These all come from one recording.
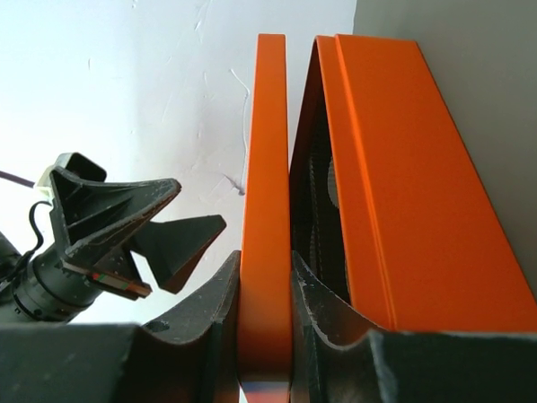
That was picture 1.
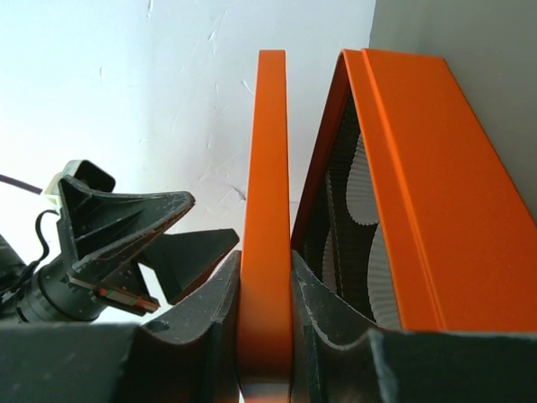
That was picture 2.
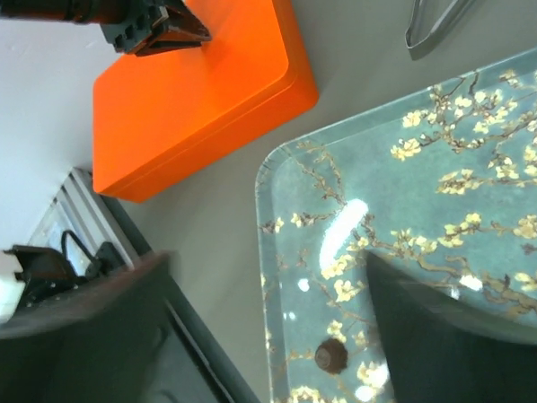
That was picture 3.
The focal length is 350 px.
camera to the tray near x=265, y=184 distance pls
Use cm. around 39.0 cm
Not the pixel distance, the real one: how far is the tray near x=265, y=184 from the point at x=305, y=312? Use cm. around 14.3 cm
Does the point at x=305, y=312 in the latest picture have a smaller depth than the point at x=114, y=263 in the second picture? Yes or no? no
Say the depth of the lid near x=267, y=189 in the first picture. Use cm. around 13.2 cm
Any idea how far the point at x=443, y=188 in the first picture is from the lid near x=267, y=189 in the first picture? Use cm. around 6.9 cm
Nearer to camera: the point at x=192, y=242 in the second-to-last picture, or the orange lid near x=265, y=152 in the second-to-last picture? the orange lid near x=265, y=152 in the second-to-last picture
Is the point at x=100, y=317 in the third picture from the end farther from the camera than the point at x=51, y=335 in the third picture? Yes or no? yes
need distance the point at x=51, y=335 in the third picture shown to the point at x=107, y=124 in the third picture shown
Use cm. around 49.0 cm
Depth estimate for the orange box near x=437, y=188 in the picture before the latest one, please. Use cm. around 13.5 cm
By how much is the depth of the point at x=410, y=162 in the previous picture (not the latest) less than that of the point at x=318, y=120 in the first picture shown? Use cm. 12.5 cm
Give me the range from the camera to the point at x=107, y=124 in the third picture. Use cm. around 50.2 cm
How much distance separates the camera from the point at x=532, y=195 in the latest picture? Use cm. around 25.3 cm
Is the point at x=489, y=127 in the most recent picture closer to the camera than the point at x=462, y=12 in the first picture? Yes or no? no
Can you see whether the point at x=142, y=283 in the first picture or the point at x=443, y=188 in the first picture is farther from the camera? the point at x=142, y=283 in the first picture
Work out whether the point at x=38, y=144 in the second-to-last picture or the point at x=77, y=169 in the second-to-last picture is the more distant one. the point at x=38, y=144 in the second-to-last picture
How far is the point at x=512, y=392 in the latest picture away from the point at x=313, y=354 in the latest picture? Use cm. around 28.4 cm
